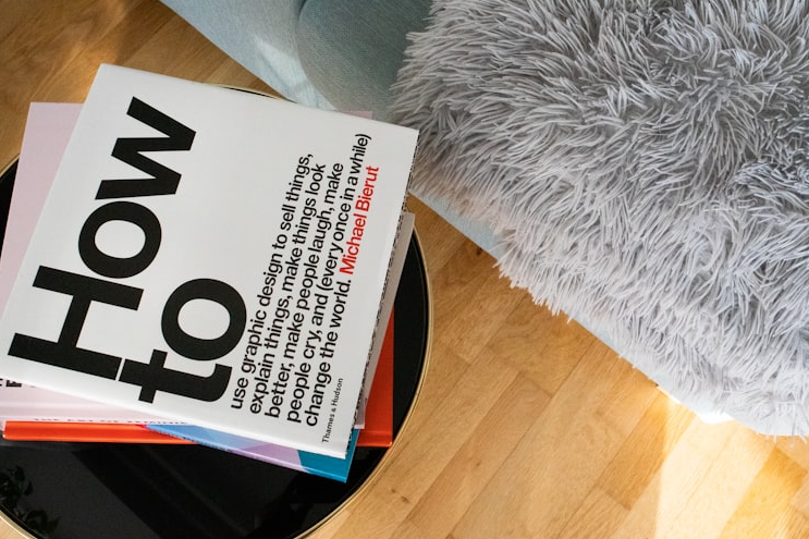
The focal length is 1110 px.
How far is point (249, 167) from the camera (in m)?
0.77
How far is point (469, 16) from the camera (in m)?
0.94
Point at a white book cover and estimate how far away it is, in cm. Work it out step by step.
Pixel: (210, 261)
Edges: (4, 307), (400, 216)
Size in pixels = √((400 − 4)² + (307 − 216)²) = 406 px
Actual size ≈ 27.4 cm
Depth = focal length × actual size ÷ size in pixels = 1110 × 27.4 ÷ 406 = 74.9 cm
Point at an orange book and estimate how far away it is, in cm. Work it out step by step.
Pixel: (141, 433)
Edges: (3, 437), (392, 394)
Size in pixels = √((392 − 3)² + (437 − 394)²) = 391 px
Actual size ≈ 28.8 cm
Depth = focal length × actual size ÷ size in pixels = 1110 × 28.8 ÷ 391 = 81.8 cm
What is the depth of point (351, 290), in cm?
75.0
